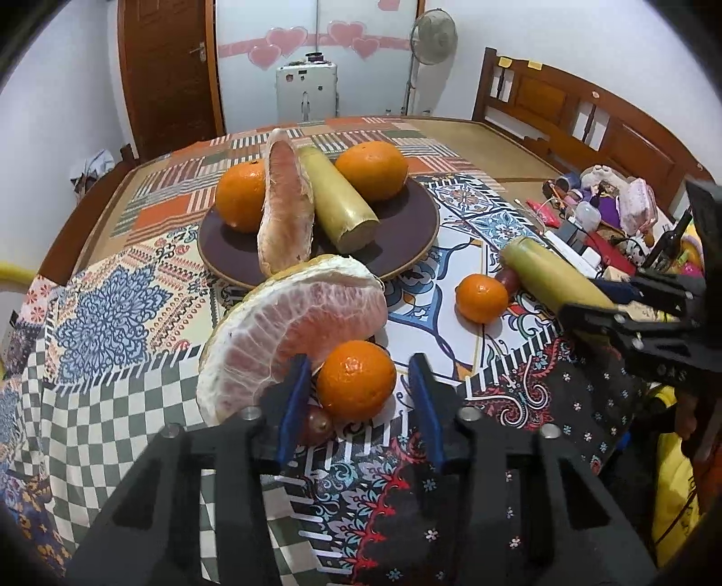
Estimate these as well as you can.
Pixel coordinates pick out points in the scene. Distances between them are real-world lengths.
Between the spot at pixel 351,318 and the spot at pixel 481,335, the distance is 86 millimetres.
Between the spot at pixel 377,448 and the spot at pixel 183,110, the distance is 2744 millimetres.
Between the spot at pixel 206,173 and the spot at pixel 272,229, the distance is 790 millimetres.
The picture puts the spot at pixel 481,335 at a depth of 160 millimetres.
The camera depth at the spot at pixel 183,110 is 1655 millimetres.
The estimated depth of the spot at pixel 351,318 from the camera is 133 millimetres.
The nearer to the camera, of the spot at pixel 206,173 and the spot at pixel 377,448, is the spot at pixel 377,448.
From the lens, the spot at pixel 177,406 is about 121 millimetres away.
